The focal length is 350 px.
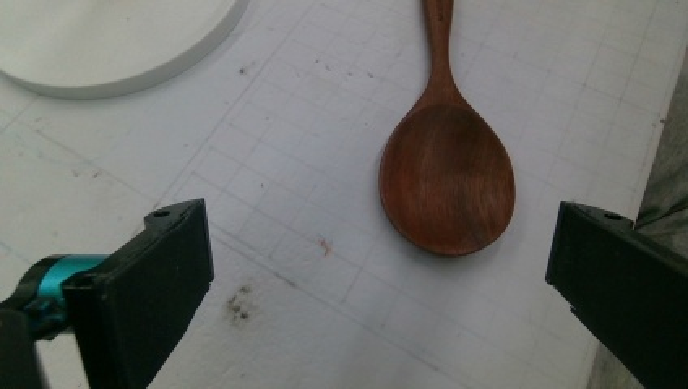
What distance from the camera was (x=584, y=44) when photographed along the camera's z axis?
0.796 feet

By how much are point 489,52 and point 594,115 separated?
3.10 inches

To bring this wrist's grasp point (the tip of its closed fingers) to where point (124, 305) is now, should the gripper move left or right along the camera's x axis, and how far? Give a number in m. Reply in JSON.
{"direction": "left", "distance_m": 0.048}

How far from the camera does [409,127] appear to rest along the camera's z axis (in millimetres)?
209

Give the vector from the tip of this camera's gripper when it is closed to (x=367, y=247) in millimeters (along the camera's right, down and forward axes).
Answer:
(3, 22, 83)

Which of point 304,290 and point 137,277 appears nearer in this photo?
point 137,277

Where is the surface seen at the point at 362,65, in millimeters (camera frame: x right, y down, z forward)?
(13, -89, 242)

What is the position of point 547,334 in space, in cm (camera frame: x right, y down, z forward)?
(10.4, 7.2, 17.8)

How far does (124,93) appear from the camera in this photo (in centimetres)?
23.8

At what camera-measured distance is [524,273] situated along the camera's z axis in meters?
0.189

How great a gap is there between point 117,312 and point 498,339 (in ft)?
0.576

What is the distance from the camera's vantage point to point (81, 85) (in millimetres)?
231

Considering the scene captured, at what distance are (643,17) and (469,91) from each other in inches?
5.67

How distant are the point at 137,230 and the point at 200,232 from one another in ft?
0.475

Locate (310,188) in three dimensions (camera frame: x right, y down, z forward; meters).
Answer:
(-0.020, -0.003, 0.210)

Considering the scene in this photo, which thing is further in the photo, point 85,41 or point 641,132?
point 85,41

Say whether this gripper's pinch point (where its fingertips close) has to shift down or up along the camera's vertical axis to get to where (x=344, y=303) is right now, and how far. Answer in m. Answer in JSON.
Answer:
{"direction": "down", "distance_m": 0.051}

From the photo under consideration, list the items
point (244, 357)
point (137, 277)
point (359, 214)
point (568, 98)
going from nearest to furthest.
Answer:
point (137, 277) < point (244, 357) < point (359, 214) < point (568, 98)

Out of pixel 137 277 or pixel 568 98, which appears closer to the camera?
pixel 137 277

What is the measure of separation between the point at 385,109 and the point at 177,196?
0.140 m

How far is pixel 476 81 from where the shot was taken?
0.768 feet

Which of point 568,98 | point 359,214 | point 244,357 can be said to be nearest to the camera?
point 244,357

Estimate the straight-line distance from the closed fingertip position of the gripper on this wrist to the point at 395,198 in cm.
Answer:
8.2

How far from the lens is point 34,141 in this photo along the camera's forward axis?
0.229 m

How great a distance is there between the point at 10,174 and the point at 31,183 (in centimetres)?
1.7

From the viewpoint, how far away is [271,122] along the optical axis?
228mm

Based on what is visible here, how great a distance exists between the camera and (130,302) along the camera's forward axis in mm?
62
